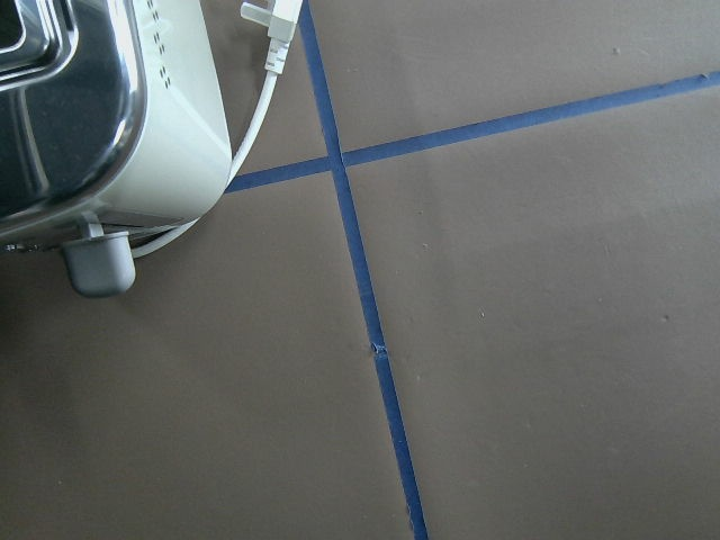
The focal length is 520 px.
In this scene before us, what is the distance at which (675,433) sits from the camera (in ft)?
1.24

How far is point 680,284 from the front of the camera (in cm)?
37.3

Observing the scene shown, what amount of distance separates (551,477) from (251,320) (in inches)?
9.54

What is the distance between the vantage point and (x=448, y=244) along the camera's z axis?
0.36 m

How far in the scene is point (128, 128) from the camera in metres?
0.18

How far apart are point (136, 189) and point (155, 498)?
25.3 centimetres

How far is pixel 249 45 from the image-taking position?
1.146 feet

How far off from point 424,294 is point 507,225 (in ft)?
0.25

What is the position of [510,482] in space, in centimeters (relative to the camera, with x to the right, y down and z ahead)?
(10.7, 15.0, 37.5)

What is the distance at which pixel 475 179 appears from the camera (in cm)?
36.3

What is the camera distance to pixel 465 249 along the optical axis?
1.197 ft

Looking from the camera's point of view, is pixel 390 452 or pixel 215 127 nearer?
pixel 215 127

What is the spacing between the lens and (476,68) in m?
0.36

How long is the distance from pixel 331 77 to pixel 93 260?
207 millimetres

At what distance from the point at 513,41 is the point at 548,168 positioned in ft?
0.29

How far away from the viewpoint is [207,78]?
11.87 inches

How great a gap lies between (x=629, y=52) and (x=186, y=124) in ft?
1.01

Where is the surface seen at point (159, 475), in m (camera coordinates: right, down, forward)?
(-0.140, 0.141, 0.364)

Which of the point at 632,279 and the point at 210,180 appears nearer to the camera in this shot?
the point at 210,180

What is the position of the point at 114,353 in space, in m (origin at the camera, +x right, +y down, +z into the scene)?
(-0.169, 0.055, 0.359)

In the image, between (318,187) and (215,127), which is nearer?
(215,127)
